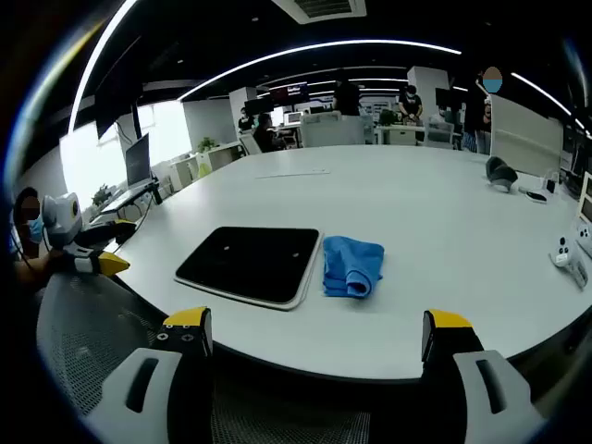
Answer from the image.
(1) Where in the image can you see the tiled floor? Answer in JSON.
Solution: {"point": null}
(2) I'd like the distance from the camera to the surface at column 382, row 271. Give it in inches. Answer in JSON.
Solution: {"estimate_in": 9.2}
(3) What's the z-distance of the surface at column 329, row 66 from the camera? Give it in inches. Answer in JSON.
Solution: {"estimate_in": 172.2}
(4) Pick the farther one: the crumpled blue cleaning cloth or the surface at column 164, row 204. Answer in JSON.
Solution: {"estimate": "surface at column 164, row 204"}
